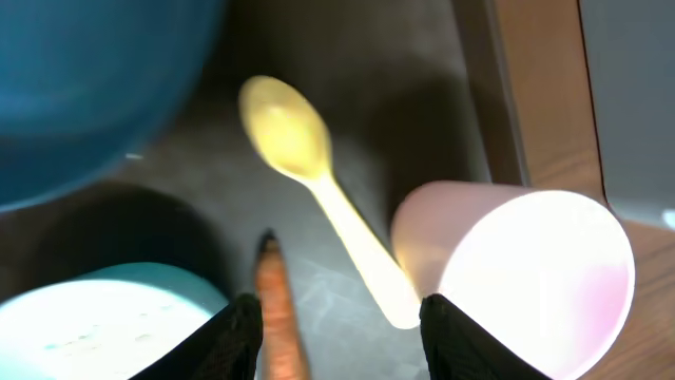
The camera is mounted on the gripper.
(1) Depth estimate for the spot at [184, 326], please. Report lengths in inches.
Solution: 7.3 in
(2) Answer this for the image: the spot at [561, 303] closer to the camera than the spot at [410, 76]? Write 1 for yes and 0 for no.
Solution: 1
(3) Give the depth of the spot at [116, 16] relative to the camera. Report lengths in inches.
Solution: 6.1 in
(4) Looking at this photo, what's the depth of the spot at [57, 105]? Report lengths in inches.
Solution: 6.2 in
